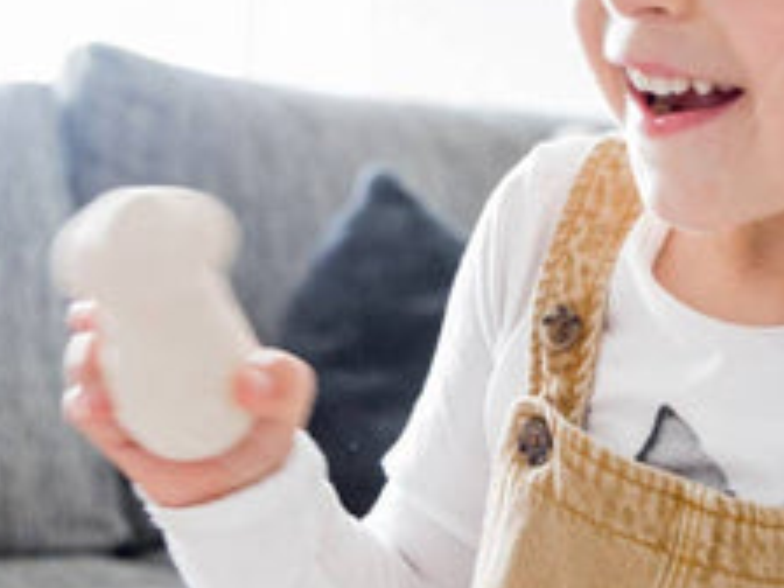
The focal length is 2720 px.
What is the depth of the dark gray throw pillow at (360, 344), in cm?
228.9
